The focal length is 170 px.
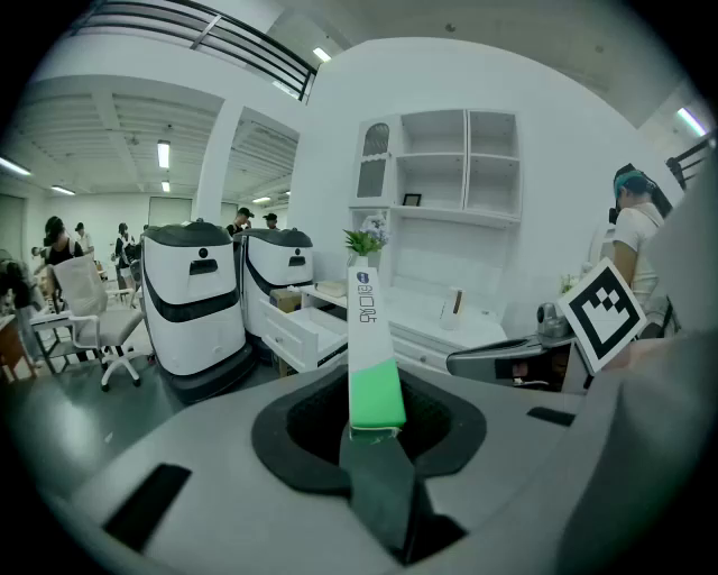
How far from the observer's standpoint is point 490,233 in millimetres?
866

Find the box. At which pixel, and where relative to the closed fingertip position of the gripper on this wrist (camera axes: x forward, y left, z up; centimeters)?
(371, 349), offset (-1.0, 0.1, 1.4)

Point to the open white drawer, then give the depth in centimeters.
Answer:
[311, 332], 51.6 centimeters

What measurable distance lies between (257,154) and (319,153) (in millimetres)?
1972

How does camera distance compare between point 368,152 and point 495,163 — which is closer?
point 495,163

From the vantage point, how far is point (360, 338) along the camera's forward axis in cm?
10.4

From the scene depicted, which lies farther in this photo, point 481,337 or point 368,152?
point 368,152

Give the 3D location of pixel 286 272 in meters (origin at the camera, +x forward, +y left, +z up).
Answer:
(1.215, 0.552, 0.099)

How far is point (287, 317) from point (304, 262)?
84.2cm

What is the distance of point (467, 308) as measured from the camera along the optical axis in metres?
0.88

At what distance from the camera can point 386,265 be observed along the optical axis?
1079mm

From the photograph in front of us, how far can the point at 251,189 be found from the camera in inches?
151.80

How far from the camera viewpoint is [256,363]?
118.6 cm

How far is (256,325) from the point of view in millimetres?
1186

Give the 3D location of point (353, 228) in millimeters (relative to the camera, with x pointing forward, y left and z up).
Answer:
(1141, 41, 396)

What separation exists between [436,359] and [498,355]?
47.4cm

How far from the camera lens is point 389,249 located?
1.06 m

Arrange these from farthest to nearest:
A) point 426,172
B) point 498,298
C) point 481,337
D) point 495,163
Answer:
1. point 426,172
2. point 498,298
3. point 495,163
4. point 481,337

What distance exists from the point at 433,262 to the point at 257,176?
457.2cm
